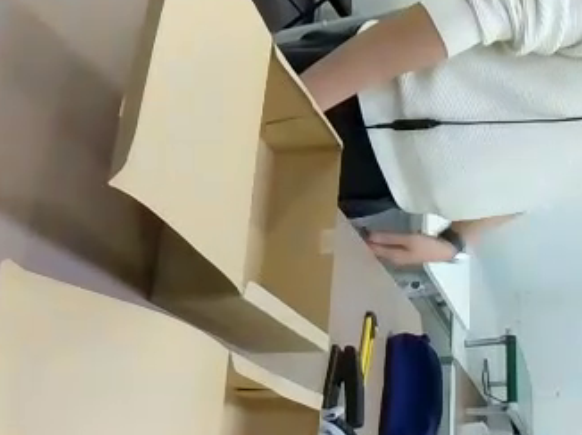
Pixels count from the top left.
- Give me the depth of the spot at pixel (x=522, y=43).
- 81.6 centimeters.
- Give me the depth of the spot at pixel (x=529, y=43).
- 81.2 centimeters.
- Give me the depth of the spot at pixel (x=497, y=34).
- 82.1 centimeters.
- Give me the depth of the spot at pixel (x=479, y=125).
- 91.5 centimeters.
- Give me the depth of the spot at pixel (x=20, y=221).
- 45.9 centimeters.
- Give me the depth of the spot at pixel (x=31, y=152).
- 48.2 centimeters.
